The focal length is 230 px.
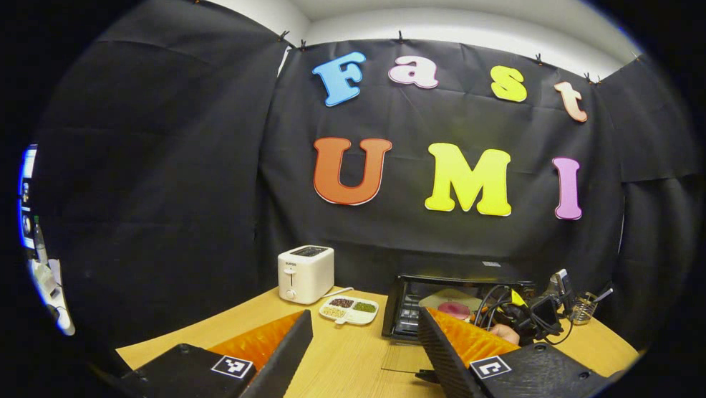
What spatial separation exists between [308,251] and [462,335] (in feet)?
2.015

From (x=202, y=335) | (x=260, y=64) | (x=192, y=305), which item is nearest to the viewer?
(x=202, y=335)

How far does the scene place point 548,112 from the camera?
0.656 meters

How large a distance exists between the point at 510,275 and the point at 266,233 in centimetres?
88.6

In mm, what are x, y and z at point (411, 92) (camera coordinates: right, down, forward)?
(238, -523, 858)

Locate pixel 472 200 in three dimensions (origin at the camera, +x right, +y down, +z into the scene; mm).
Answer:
(429, 0, 745)

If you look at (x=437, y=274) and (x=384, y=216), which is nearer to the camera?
(x=437, y=274)

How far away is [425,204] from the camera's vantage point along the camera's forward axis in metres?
0.788

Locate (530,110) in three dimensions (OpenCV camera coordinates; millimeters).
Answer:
(767, -469, 707)

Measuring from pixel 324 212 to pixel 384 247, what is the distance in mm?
270

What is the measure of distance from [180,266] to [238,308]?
0.291 m

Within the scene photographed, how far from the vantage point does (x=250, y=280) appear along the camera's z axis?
0.821 m

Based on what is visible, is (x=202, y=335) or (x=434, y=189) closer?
(x=202, y=335)

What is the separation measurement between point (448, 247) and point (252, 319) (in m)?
0.678

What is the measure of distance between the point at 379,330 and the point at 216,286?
2.020ft

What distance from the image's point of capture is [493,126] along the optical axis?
2.492ft

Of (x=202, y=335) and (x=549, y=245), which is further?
(x=549, y=245)

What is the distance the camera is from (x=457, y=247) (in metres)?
0.737

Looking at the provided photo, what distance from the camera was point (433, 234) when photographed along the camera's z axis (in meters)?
0.765

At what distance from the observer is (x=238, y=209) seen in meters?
0.793

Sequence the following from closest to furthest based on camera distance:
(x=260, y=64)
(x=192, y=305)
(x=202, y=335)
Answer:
(x=202, y=335), (x=192, y=305), (x=260, y=64)

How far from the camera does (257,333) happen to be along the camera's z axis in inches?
3.85

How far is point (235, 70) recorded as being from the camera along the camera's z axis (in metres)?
0.697
